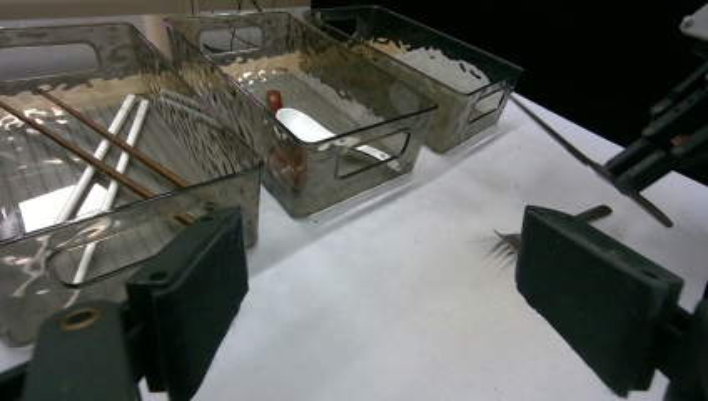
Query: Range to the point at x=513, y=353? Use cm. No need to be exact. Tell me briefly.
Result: The point at x=513, y=353 is at a depth of 25 cm.
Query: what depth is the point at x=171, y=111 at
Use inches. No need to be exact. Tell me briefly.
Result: The point at x=171, y=111 lies at roughly 13 in from the camera.
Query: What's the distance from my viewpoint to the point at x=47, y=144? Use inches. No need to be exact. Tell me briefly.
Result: The range from the camera to the point at x=47, y=144 is 12 in.
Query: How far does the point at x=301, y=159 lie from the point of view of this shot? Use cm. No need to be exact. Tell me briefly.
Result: From the viewpoint of this photo, the point at x=301, y=159 is 26 cm away.
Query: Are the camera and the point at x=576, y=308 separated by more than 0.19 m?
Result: no
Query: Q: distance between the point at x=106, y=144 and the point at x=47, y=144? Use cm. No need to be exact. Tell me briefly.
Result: distance from the point at x=106, y=144 to the point at x=47, y=144 is roughly 5 cm
